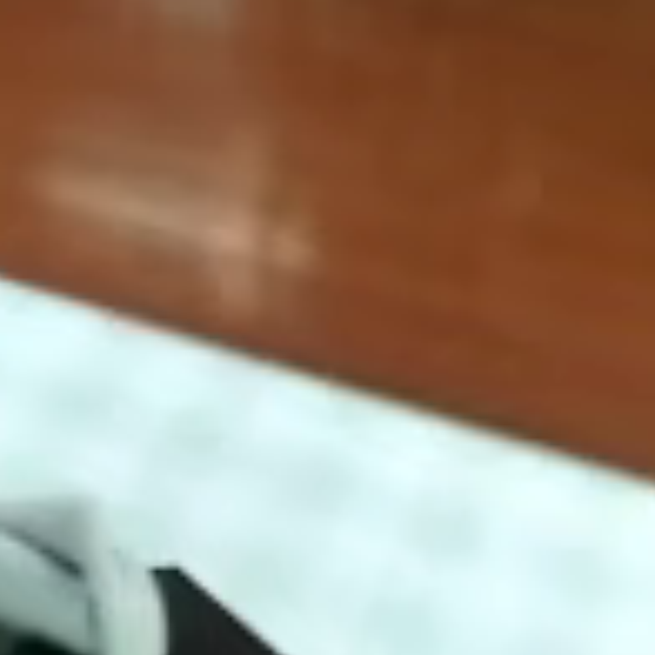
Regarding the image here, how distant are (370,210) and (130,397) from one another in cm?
23.5

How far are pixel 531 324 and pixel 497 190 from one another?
0.417 ft

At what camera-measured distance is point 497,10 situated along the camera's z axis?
1227mm

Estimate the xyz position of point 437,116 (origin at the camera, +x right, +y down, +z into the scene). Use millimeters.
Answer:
(79, -153, 1130)

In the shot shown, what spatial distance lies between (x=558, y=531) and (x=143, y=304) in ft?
0.961

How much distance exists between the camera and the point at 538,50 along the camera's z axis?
119.3cm

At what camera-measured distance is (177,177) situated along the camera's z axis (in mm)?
1063

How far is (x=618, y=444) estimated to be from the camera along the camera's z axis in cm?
93.3

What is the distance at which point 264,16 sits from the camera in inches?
47.28

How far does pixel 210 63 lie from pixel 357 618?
19.39 inches

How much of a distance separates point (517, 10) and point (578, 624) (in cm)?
56.3

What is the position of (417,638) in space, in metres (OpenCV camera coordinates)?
(0.047, 0.164, 0.824)

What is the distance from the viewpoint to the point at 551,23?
3.998 feet

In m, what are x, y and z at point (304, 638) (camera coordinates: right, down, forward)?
(-0.013, 0.165, 0.818)

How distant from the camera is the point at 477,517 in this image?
882 mm

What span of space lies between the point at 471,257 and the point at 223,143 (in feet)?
0.646

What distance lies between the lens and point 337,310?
0.987 metres

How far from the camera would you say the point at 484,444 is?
920 mm
